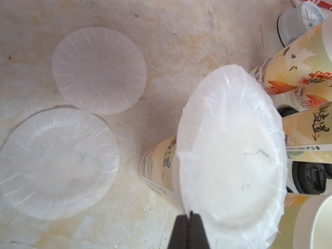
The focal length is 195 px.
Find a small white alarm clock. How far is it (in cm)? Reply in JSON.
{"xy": [302, 19], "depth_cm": 43.2}
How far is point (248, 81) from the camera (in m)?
0.142
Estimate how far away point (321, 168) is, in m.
0.418
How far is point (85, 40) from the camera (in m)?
0.266
